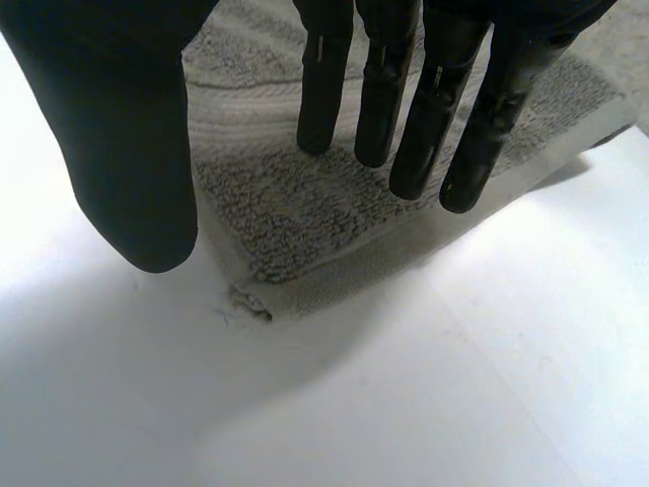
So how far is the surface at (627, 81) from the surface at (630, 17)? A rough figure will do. Estimated: 8 cm.
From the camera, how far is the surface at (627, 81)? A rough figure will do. 52 cm.
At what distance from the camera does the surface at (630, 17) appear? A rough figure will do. The depth is 50 cm.
